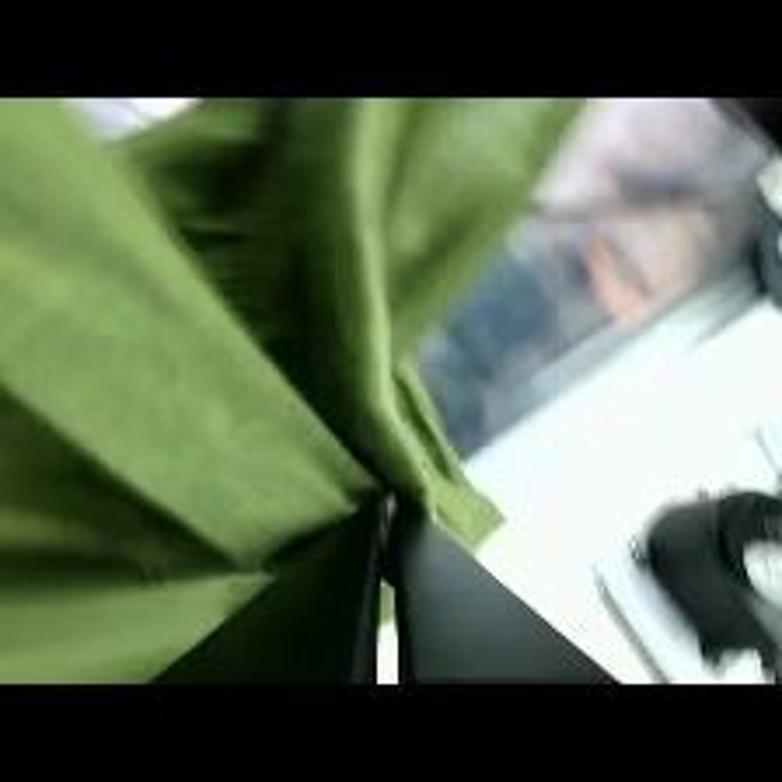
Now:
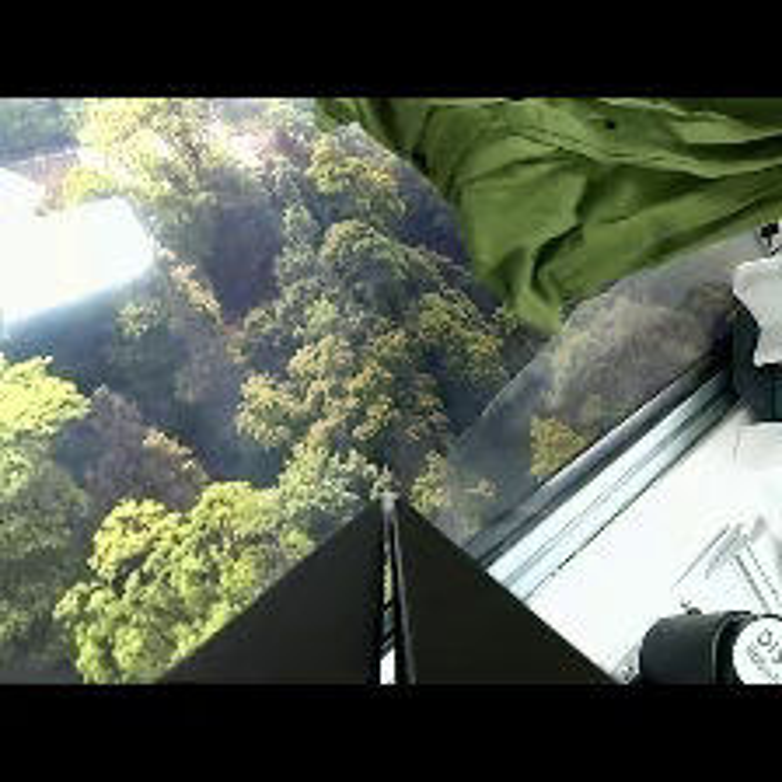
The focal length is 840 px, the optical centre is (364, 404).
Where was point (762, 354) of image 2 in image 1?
out of view
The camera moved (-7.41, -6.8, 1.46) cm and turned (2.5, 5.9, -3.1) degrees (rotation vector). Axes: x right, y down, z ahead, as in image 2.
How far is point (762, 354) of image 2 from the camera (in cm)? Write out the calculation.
Match in image 1: out of view, so can't triangulate
Depth ≈ 89.2 cm
